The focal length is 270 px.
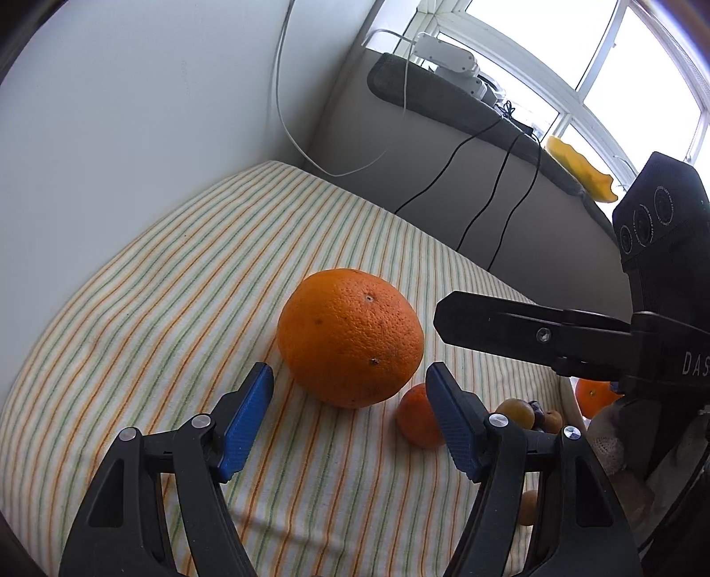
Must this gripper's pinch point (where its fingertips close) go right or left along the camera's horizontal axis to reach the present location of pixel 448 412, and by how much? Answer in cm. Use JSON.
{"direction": "right", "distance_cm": 3.5}

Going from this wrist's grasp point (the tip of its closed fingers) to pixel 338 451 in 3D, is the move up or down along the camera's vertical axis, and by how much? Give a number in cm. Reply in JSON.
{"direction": "down", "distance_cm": 4.4}

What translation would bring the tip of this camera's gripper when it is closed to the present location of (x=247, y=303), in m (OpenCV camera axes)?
(-0.063, -0.029, 0.031)

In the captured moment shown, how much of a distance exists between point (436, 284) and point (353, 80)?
14.25 inches

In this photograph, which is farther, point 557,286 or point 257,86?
point 557,286

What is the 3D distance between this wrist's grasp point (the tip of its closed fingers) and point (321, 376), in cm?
2.4

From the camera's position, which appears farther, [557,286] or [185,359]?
[557,286]

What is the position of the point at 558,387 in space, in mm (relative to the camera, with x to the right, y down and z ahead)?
(242, 108, 234)

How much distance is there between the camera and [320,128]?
1.363ft

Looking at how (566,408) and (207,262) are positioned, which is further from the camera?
(566,408)

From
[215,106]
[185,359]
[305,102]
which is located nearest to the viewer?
[185,359]

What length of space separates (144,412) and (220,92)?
22.4 centimetres

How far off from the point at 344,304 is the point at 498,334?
6.1 centimetres

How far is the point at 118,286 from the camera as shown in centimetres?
12.5

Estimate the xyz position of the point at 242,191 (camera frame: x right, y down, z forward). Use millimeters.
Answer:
(-103, -99, 235)

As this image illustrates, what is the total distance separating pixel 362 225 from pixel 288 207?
0.252 feet

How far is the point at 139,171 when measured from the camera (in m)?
0.125

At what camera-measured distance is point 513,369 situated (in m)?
0.220

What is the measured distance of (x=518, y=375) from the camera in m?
0.219

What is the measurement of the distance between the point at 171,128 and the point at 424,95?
374mm

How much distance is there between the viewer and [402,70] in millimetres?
317

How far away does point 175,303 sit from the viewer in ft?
0.454

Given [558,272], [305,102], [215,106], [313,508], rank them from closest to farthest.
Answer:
[313,508] → [215,106] → [305,102] → [558,272]

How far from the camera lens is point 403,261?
258 millimetres

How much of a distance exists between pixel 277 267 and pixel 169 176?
11.4 cm

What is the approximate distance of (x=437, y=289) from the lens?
25.0 centimetres

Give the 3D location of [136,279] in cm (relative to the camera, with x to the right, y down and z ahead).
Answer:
(-13.6, -0.9, 13.5)
